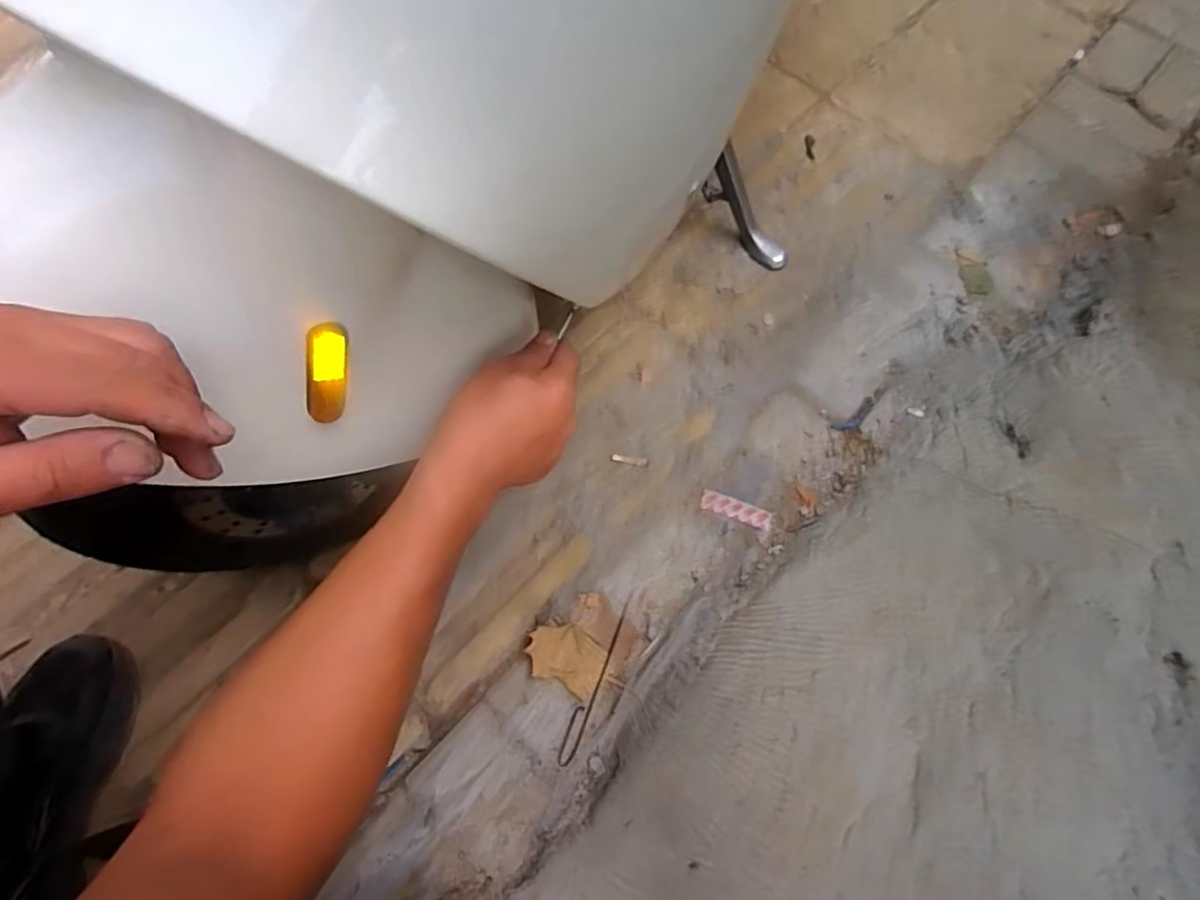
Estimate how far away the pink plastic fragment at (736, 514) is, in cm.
68.4
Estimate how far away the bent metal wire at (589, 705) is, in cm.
61.1
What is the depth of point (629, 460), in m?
0.700
